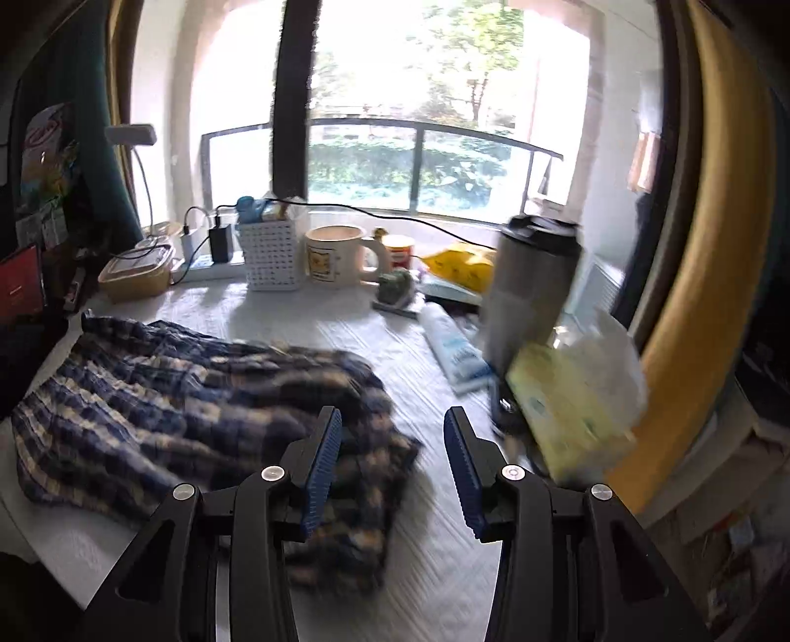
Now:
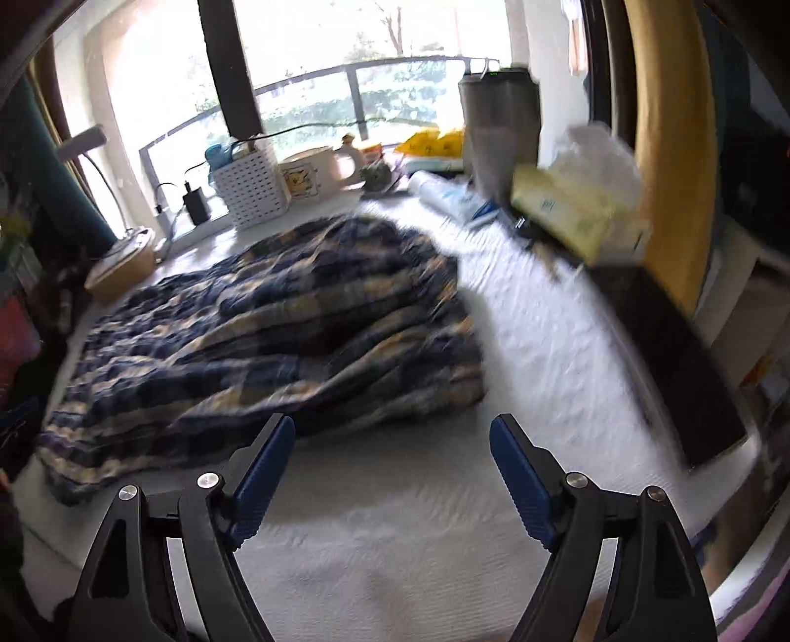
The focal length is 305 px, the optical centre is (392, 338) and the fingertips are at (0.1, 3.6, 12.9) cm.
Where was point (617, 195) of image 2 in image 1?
[615, 413]
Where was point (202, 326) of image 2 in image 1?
[172, 421]
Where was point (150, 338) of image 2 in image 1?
[128, 394]
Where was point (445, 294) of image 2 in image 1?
[373, 497]
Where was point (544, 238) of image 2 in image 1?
[522, 431]
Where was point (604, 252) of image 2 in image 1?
[569, 474]
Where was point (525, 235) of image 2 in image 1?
[503, 424]
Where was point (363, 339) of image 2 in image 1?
[304, 524]
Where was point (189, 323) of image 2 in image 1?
[163, 404]
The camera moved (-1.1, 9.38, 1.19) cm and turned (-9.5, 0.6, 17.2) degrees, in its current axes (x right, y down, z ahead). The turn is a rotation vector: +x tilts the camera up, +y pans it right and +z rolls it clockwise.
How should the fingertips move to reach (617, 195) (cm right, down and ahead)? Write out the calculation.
Same point in image 1: (615, 413)
Lens distortion: too large to triangulate
Depth by eye: about 17.4 cm
Right of the camera: about 18.1 cm
Down from the camera: about -11.5 cm
Offset = (right, down, depth) - fingertips = (18.1, -11.5, 17.4) - (0.1, 3.6, 12.9) = (18.0, -15.1, 4.5) cm
Would closing now pinch that exact spot? no
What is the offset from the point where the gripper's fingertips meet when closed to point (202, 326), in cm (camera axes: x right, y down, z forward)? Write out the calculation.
Same point in image 1: (172, 421)
Lens distortion: too large to triangulate
Depth by eye: about 20.6 cm
Right of the camera: about -14.9 cm
Down from the camera: about -1.0 cm
Offset = (right, down, depth) - fingertips = (-14.9, -1.0, 20.6) - (0.1, 3.6, 12.9) = (-15.0, -4.6, 7.7) cm
Would closing now pinch that exact spot? no
